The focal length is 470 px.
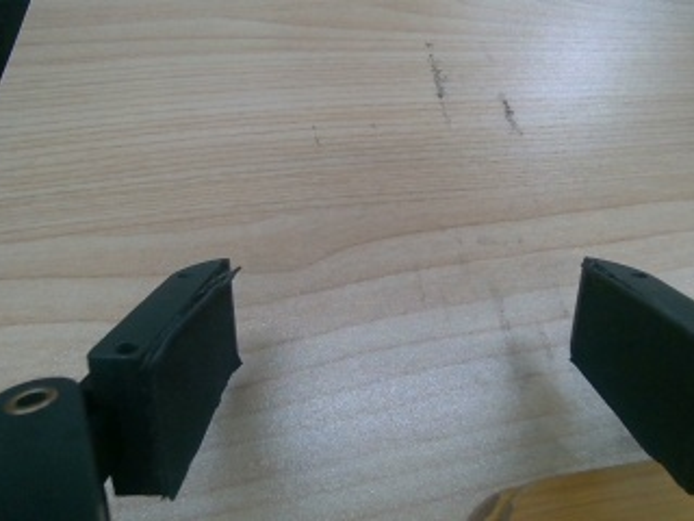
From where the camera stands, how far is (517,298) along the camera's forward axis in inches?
4.70

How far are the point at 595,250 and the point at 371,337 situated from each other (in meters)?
0.066

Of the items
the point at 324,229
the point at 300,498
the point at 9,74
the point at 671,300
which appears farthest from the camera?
the point at 9,74

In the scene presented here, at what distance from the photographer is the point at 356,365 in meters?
0.111

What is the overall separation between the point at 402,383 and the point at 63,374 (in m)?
0.079

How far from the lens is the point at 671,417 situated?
69 mm

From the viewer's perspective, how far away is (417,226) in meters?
0.131

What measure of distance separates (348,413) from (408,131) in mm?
89

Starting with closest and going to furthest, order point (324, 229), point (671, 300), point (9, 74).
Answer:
point (671, 300), point (324, 229), point (9, 74)

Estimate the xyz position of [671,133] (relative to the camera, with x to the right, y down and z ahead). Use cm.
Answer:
(10.4, -4.1, 14.8)

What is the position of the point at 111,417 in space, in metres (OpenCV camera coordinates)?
(-0.031, 0.021, 0.063)

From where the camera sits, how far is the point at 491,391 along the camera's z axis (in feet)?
0.353

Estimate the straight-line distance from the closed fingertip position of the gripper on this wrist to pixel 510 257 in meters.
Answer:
0.035

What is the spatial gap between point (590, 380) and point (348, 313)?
57 mm

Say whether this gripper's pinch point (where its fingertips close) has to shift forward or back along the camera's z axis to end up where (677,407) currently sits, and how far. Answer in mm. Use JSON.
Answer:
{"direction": "back", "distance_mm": 46}

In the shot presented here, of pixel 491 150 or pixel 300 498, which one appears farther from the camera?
pixel 491 150

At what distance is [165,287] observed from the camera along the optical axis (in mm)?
82

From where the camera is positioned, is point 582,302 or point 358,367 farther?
point 358,367

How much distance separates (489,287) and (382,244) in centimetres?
3.0

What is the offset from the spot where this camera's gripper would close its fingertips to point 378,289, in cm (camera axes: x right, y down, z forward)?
(-0.4, 0.0, 0.8)

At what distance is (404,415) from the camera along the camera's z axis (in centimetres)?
10.5

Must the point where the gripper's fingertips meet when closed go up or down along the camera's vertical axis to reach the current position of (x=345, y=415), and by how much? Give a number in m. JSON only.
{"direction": "down", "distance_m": 0.027}

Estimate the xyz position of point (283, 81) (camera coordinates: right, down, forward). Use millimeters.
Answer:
(-22, -61, 161)

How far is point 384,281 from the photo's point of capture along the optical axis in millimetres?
122

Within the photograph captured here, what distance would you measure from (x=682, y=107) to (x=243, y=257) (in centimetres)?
15.1

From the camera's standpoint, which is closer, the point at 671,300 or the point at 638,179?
the point at 671,300

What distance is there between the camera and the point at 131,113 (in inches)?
6.07
